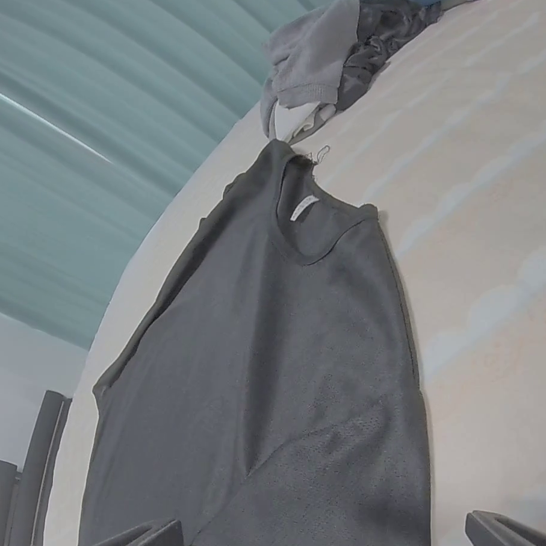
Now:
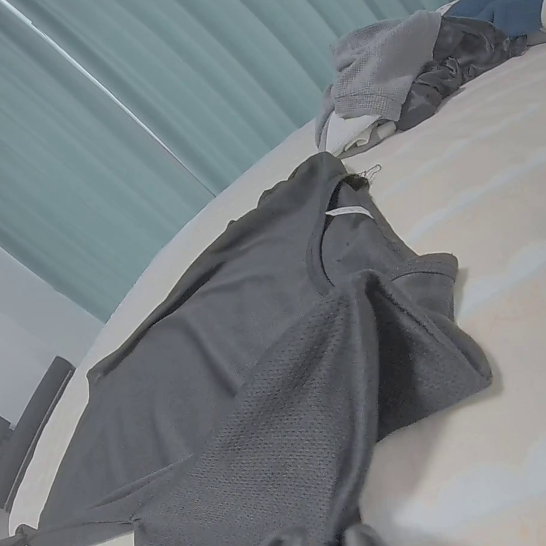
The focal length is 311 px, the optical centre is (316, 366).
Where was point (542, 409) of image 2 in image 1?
[470, 292]
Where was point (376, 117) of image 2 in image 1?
[317, 103]
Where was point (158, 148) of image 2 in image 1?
[106, 165]
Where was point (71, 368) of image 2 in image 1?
[65, 398]
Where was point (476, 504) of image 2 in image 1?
[439, 361]
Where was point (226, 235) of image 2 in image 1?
[201, 232]
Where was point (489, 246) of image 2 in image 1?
[422, 196]
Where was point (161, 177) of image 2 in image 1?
[114, 192]
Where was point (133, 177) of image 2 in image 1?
[86, 198]
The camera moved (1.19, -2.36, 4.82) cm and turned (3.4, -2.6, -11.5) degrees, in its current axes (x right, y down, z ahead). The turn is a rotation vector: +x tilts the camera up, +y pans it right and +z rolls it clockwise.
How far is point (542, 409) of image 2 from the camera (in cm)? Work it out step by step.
Same point in image 1: (470, 292)
Lens distortion: too large to triangulate
Estimated depth ≈ 8.2 cm
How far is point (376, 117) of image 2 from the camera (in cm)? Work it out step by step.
Same point in image 1: (317, 103)
Lens distortion: too large to triangulate
Estimated depth ≈ 28.7 cm
